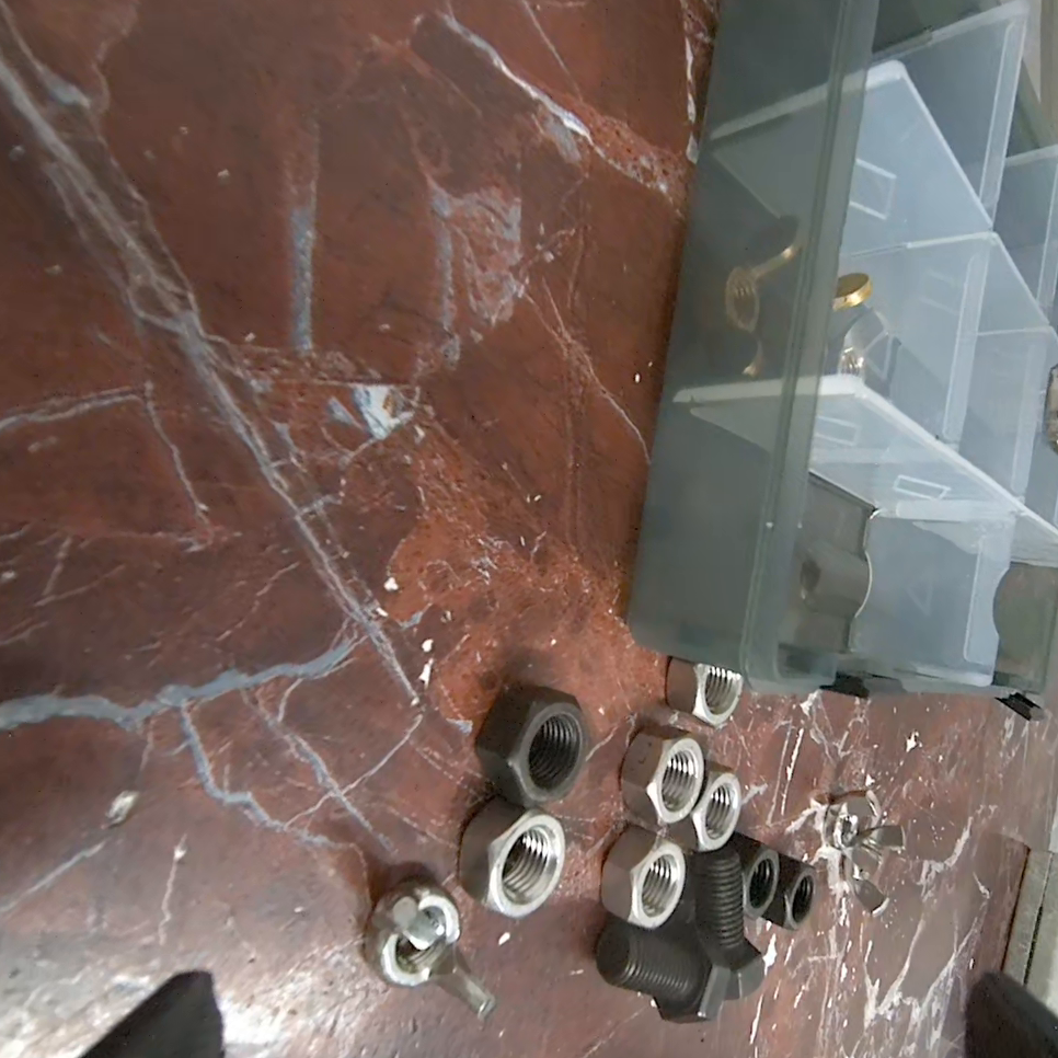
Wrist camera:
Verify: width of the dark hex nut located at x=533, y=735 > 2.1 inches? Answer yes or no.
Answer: no
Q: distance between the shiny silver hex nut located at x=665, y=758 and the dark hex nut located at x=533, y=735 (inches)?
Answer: 2.1 inches
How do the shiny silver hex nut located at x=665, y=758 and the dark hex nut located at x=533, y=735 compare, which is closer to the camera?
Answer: the dark hex nut
